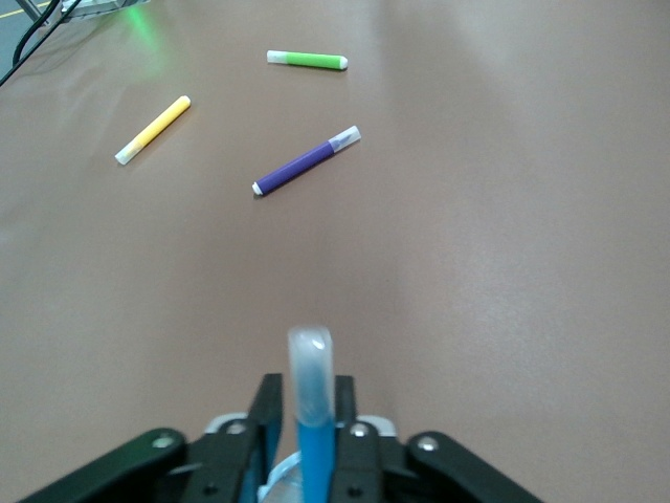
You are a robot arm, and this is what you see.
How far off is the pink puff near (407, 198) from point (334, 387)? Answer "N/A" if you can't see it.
N/A

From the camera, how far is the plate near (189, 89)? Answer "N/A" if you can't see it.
N/A

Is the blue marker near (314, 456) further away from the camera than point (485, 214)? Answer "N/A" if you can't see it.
no

